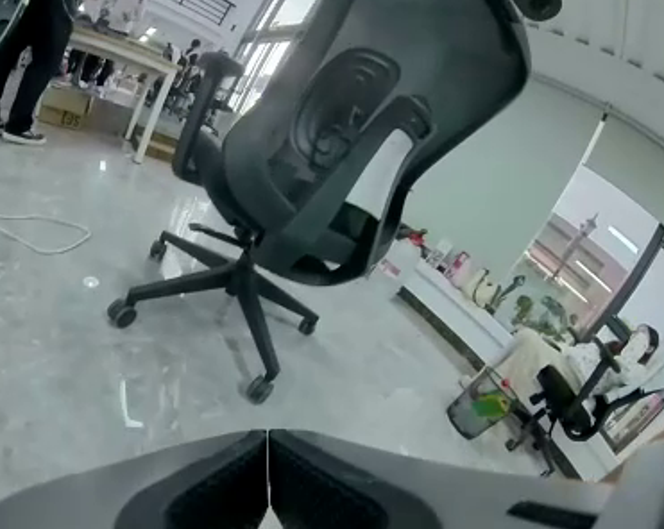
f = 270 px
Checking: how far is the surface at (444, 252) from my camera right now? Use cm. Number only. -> 263.0
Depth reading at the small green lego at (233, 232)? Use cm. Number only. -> not visible
